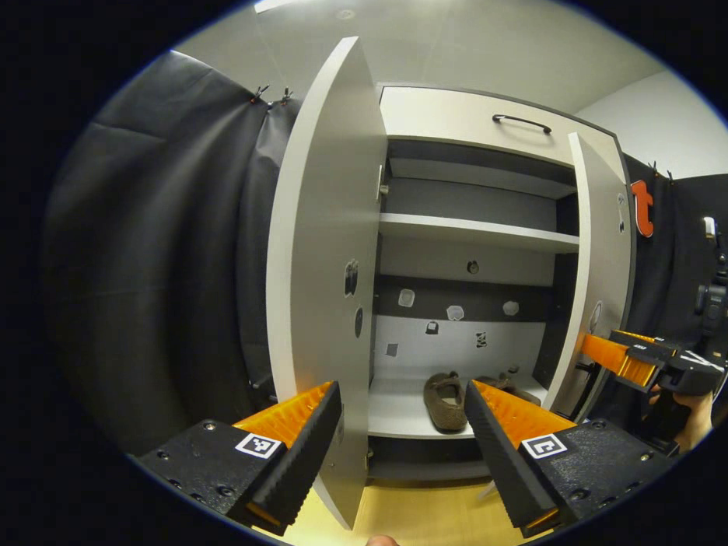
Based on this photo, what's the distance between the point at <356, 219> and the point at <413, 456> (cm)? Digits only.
61.0
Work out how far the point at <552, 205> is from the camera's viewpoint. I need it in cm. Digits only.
51.2
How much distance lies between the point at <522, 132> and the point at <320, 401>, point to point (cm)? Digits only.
49.0
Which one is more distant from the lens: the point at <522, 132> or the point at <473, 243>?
point at <473, 243>
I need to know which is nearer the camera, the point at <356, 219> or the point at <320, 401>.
point at <320, 401>
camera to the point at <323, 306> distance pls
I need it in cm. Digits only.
16.4
